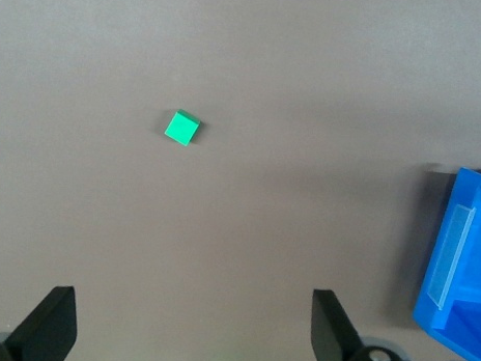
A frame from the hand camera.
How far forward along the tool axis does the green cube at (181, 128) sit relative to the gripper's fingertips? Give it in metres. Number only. 0.398
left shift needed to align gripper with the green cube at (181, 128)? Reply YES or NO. YES
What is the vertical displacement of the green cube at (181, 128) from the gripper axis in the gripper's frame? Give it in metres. 0.076 up
